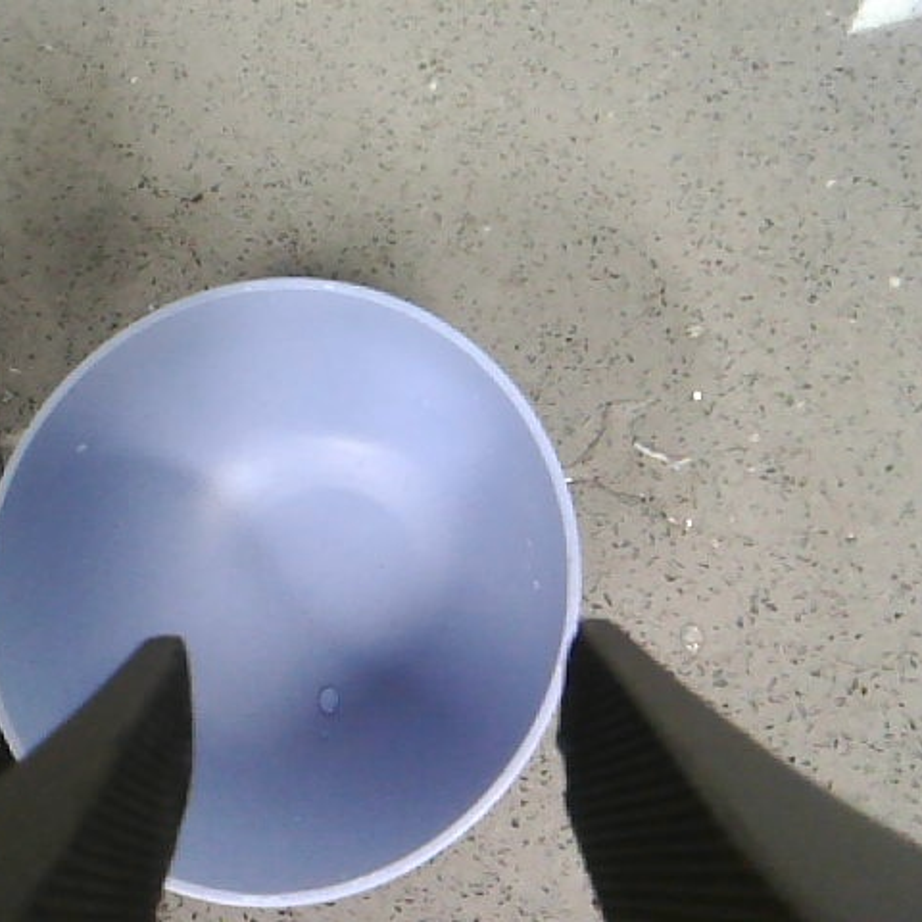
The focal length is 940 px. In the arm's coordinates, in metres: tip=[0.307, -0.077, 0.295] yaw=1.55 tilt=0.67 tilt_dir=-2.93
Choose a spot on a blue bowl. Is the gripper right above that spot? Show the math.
Blue bowl: at (291, 479)
Spot straight below the gripper: (480, 707)
Gap right in the picture ~ -0.061 m
Gap up in the picture ~ 0.074 m
Picture right, in the arm's axes = (cos(yaw), sin(yaw)) = (cos(1.55), sin(1.55)) = (0.021, 1.000)
Picture up, in the arm's axes = (-sin(yaw), cos(yaw)) = (-1.000, 0.021)
Move = gap right * picture right + gap up * picture up = -0.061 * (0.021, 1.000) + 0.074 * (-1.000, 0.021) = (-0.075, -0.059) m
Goal = tip + move = (0.307, -0.077) + (-0.075, -0.059) = (0.232, -0.136) m
Length of the move = sqrt((-0.075)**2 + (-0.059)**2) = 0.095 m
Lined up (within 0.02 m)? 0.095 >= 0.02, so no
